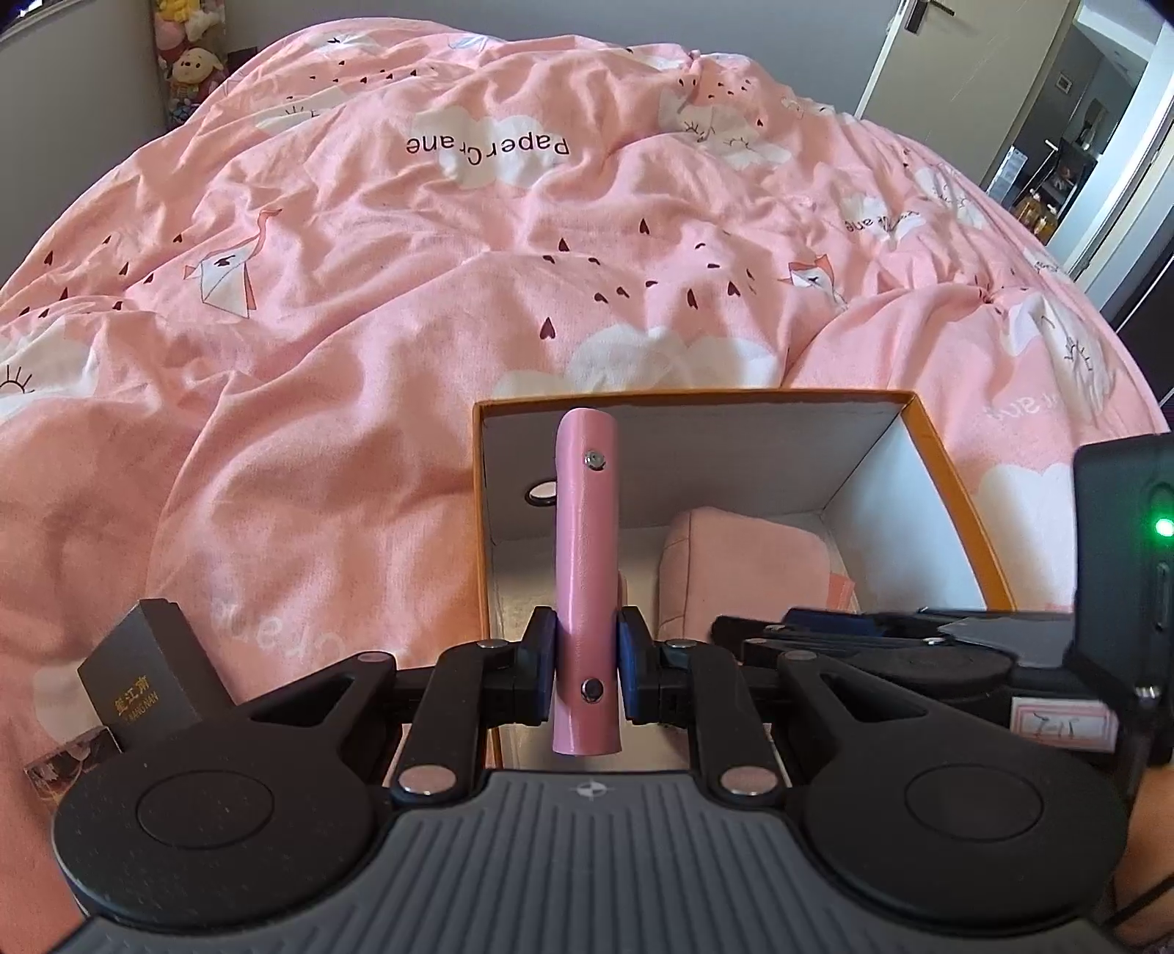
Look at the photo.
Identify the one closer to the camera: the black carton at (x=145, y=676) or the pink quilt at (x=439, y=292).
the black carton
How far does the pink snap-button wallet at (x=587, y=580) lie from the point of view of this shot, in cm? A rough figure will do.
around 14 centimeters
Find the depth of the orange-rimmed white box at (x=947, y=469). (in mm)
around 214 millimeters
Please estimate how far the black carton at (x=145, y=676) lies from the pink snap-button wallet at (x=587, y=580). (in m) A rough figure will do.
around 0.21 meters
